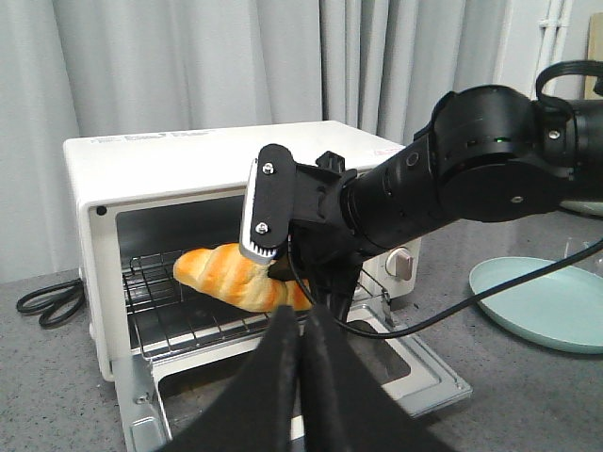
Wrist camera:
The golden-orange croissant near (219, 272) has a depth from the camera of 418 mm.
Lining my fingers up with the golden-orange croissant near (219, 272) takes a sideways move of 71 mm left.
